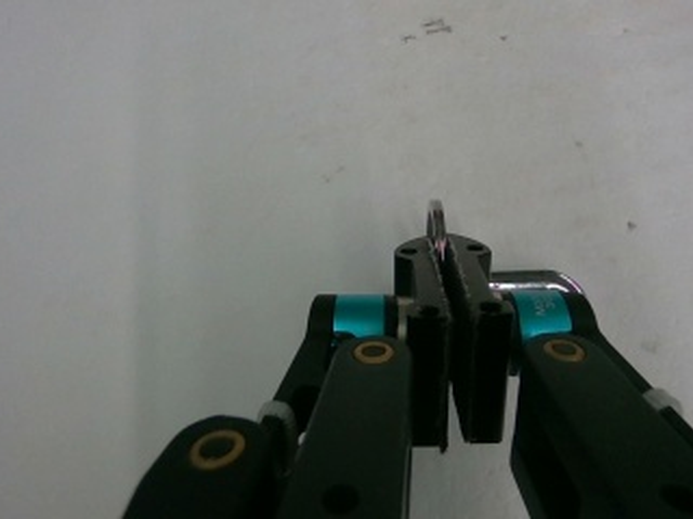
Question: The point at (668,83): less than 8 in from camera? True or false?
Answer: true

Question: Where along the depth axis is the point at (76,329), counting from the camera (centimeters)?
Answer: about 13.0 cm

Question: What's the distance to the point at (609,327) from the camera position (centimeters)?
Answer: about 11.3 cm

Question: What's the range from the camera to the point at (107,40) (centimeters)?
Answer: about 15.6 cm

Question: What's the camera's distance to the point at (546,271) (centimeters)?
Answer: about 11.9 cm

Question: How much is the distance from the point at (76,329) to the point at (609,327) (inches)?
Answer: about 5.4 in

